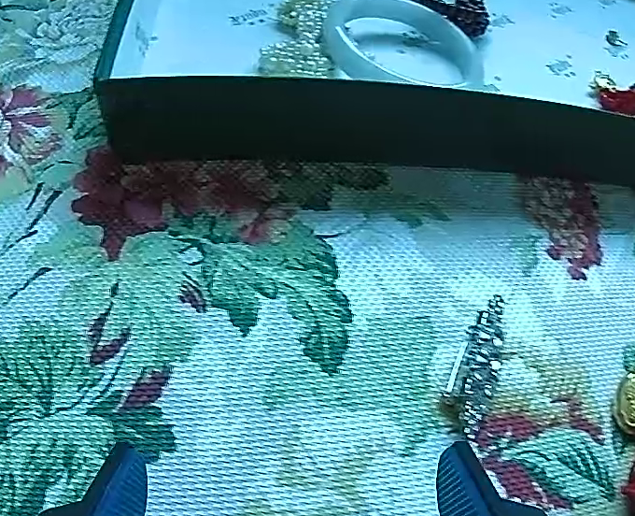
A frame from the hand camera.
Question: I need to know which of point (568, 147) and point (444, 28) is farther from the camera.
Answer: point (444, 28)

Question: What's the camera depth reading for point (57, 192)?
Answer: 17.8 centimetres

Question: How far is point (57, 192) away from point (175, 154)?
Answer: 4.2 centimetres

